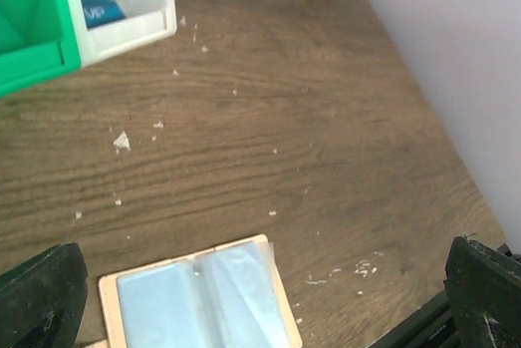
**Question:** The blue credit card at (x=102, y=10) — how much sideways and how much up or down to line up, in cm?
**Answer:** left 17.4 and up 0.6

**Question:** How much does the wrist need to advance for the fingertips to be even with the blue credit card at (x=102, y=10), in cm?
**Answer:** 35.6

